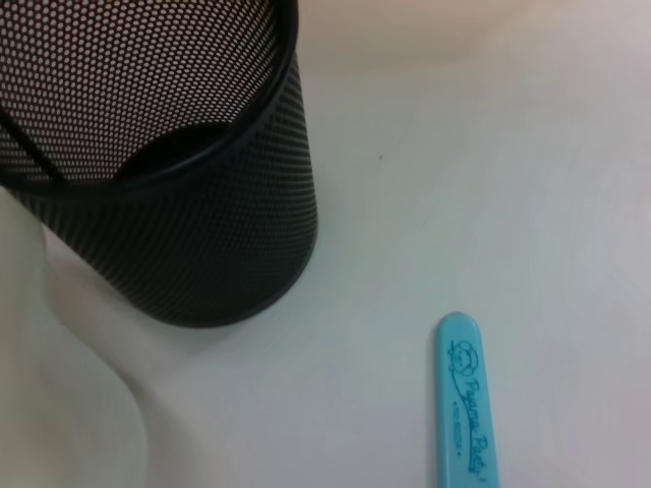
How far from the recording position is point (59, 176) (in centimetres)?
19.6

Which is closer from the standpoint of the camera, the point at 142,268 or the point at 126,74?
the point at 142,268

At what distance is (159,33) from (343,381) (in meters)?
0.128

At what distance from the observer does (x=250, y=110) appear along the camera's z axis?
0.426 feet

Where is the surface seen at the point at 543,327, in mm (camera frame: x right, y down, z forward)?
(76, 27, 211)

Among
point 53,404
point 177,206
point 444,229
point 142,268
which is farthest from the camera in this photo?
point 444,229

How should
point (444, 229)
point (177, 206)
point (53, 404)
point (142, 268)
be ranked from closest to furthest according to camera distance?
point (177, 206) < point (142, 268) < point (53, 404) < point (444, 229)

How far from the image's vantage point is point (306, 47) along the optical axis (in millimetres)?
261

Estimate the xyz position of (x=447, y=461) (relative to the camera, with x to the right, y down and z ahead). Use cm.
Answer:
(3.9, 6.5, 19.0)

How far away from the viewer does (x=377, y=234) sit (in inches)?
8.96

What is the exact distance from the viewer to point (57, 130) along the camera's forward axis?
19.5 centimetres

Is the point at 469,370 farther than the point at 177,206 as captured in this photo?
Yes

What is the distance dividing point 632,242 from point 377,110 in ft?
0.346

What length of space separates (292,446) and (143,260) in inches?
3.20

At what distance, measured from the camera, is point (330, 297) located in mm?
219

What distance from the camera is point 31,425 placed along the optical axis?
202 millimetres

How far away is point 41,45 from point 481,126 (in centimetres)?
15.6

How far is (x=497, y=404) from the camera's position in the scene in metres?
0.203

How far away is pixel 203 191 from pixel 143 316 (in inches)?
3.78

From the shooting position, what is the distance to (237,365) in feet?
0.696

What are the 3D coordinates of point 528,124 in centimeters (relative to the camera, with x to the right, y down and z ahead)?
(8.1, -4.8, 24.1)

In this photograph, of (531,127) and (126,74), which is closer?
(126,74)
